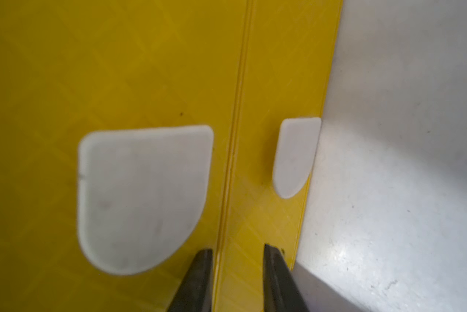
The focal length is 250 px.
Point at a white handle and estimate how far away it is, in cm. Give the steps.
Pixel: (296, 157)
Endpoints: (287, 198), (302, 117)
Apparent size = sqrt((302 - 287)^2 + (198 - 117)^2) = 82 px
Real size: about 4.0 cm
Depth = focal length * real size / apparent size = 250 * 4.0 / 82 = 12.2 cm
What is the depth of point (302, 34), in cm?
11.6
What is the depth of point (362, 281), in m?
0.138
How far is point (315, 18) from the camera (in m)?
0.122
